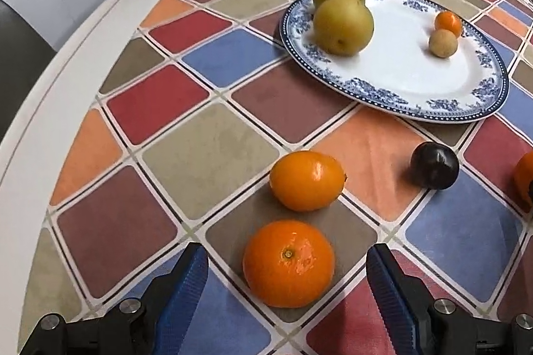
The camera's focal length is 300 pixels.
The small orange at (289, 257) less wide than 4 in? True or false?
true
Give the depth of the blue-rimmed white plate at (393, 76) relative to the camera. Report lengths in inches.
8.5 in
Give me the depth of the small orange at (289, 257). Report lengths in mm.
115 mm
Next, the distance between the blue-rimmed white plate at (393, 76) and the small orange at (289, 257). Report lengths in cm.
17.1 cm
